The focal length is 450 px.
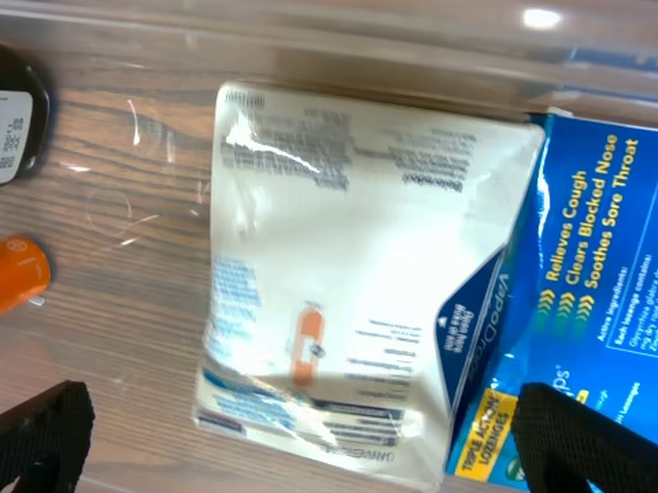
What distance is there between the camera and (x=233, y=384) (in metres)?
0.138

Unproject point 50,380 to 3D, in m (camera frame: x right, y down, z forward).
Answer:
(-0.132, 0.063, 0.200)

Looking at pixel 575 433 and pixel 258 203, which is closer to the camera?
pixel 575 433

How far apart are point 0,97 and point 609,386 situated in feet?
0.673

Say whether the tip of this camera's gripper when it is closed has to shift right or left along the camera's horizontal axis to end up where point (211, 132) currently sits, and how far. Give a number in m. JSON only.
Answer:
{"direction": "left", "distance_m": 0.035}

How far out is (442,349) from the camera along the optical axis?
128mm

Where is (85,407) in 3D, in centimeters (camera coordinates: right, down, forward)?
(-5.3, 3.5, 9.2)

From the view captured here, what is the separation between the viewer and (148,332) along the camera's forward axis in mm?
186

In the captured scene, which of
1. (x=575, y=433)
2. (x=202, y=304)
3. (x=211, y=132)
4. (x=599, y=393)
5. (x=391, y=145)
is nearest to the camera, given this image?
(x=575, y=433)

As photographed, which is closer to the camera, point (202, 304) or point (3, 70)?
point (3, 70)

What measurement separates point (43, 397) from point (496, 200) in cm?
10.8

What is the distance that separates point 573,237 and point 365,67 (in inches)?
3.20

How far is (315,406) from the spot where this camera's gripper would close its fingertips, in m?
0.046

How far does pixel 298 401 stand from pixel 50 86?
147mm

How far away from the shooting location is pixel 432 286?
122mm

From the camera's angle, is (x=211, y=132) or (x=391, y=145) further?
(x=211, y=132)

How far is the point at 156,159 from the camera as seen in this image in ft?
0.538

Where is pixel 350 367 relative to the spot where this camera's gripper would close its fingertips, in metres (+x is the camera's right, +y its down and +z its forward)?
(0.013, 0.001, 0.038)

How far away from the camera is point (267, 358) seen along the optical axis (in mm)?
134

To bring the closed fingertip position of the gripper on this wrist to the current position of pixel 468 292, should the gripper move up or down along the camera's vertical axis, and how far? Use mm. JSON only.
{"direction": "up", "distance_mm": 22}

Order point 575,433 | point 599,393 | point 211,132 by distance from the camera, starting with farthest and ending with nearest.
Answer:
point 211,132 > point 599,393 > point 575,433

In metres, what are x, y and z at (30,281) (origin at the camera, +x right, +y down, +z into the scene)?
(-0.120, 0.014, 0.170)

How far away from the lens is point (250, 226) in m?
0.122

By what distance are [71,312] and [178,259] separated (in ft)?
0.198

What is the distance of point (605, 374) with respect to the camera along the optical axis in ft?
0.425

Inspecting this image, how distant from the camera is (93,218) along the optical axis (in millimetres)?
174

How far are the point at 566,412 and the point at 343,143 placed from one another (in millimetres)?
74
